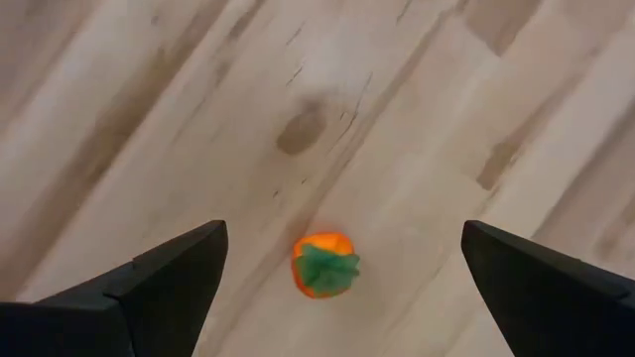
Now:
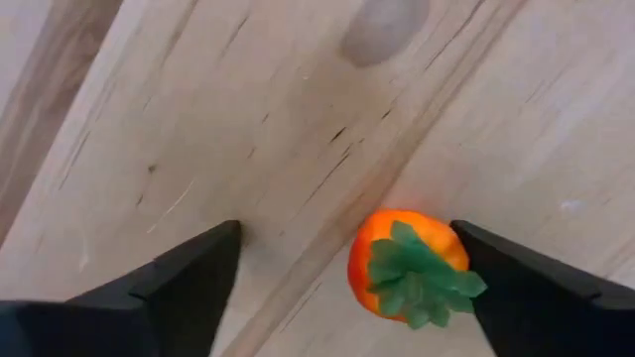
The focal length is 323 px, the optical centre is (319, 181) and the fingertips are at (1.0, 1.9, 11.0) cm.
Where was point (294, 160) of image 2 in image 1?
[251, 205]
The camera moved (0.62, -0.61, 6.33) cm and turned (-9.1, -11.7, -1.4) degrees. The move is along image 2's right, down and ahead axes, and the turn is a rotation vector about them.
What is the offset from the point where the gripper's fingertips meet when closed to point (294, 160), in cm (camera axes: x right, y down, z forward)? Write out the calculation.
Match in image 1: (251, 205)
Lens distortion: small
Corrected for the turn = (251, 205) rotated by (9.1, 11.7, 1.4) degrees = (318, 153)
Disparity in x = 318 - 294 = 24 px
Pixels from centre = 318 - 319 = -1 px
Depth = (focal length × move right - pixels from centre × move ahead) / disparity = (323 × 0.62 - (-1) × 6.33) / 24 = (200.26 - (-6.33)) / 24 = 206.59 / 24 = 8.6 cm
Right of the camera = (x - centre x) × depth / focal length = (294 - 319) × 8.6 / 323 = -0.7 cm
Down from the camera = (y - centre y) × depth / focal length = (160 - 181) × 8.6 / 323 = -0.6 cm
Offset = (right, down, depth) - fingertips = (-0.7, -0.6, 8.6) - (1.0, 1.9, 11.0) = (-1.7, -2.5, -2.4) cm
Between the fingers? no
